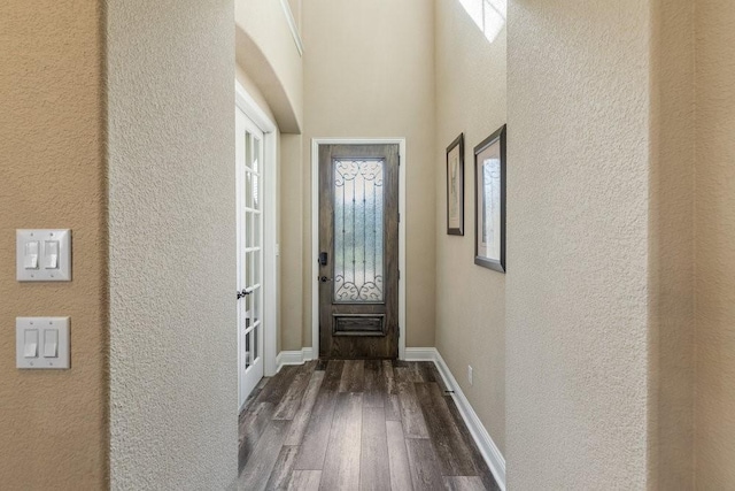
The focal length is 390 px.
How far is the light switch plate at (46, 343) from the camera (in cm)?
85.1
